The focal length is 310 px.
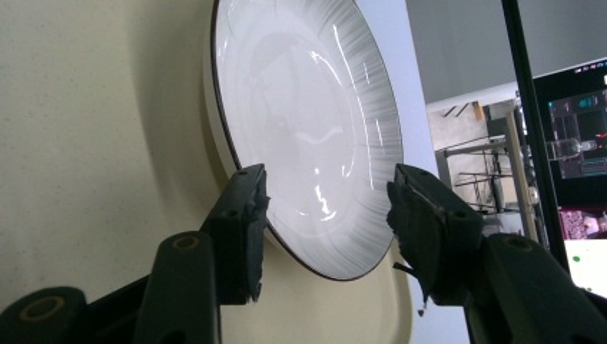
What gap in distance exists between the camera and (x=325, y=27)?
0.214m

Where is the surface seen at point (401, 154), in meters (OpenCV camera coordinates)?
(0.078, -0.014, 0.247)

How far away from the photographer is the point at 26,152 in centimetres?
8.9

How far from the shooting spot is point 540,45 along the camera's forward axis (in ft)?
5.050

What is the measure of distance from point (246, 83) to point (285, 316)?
0.122 m

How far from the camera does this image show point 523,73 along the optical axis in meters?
1.219

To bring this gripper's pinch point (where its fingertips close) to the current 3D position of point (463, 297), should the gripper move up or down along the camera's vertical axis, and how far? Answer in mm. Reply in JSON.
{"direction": "down", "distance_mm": 23}

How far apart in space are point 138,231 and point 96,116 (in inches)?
1.65

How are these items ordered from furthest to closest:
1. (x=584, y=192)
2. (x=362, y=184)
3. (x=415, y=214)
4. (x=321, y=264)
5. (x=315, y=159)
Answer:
(x=584, y=192) → (x=362, y=184) → (x=315, y=159) → (x=321, y=264) → (x=415, y=214)

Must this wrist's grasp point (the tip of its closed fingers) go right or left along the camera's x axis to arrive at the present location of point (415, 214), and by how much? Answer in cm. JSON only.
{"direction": "right", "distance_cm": 2.1}

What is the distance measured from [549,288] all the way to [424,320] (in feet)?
1.074

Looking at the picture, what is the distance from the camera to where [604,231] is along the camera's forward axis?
1.495 metres

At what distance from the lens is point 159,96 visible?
0.124 m

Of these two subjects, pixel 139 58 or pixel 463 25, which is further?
pixel 463 25

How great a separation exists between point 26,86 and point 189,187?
0.060 m

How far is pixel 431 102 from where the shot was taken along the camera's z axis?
76.24 inches

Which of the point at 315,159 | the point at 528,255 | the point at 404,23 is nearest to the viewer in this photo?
the point at 528,255

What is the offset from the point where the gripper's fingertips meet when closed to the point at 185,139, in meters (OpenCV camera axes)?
(-0.058, -0.020, 0.018)

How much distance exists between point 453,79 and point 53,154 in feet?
6.826

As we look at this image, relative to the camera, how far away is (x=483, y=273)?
66mm

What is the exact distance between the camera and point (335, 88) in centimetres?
23.3

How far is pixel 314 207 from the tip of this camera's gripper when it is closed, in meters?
0.077

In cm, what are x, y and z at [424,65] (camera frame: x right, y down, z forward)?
(74.9, -65.5, 191.1)

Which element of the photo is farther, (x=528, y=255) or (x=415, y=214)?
(x=415, y=214)

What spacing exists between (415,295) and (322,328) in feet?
0.583

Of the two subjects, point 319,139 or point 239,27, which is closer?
point 239,27

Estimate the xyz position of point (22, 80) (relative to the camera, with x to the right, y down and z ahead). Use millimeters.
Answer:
(-82, -26, 90)
